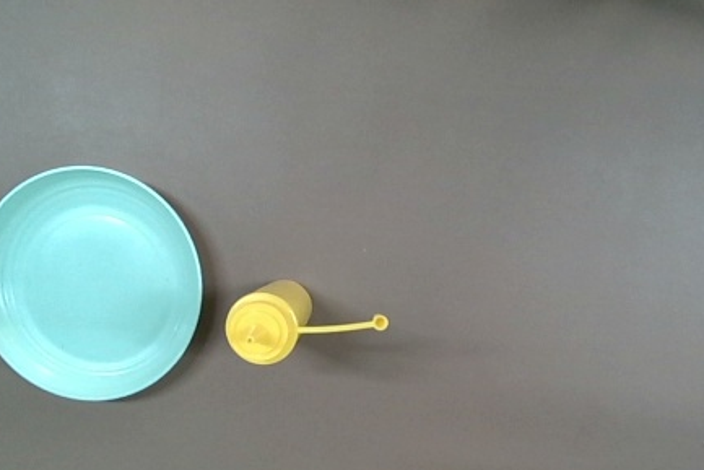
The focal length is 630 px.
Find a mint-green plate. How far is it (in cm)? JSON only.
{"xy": [85, 270], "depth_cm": 55.1}
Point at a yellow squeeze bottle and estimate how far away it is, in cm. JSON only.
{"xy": [265, 324], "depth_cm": 40.1}
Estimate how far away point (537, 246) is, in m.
0.536
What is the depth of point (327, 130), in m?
0.533
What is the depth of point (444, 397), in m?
0.554
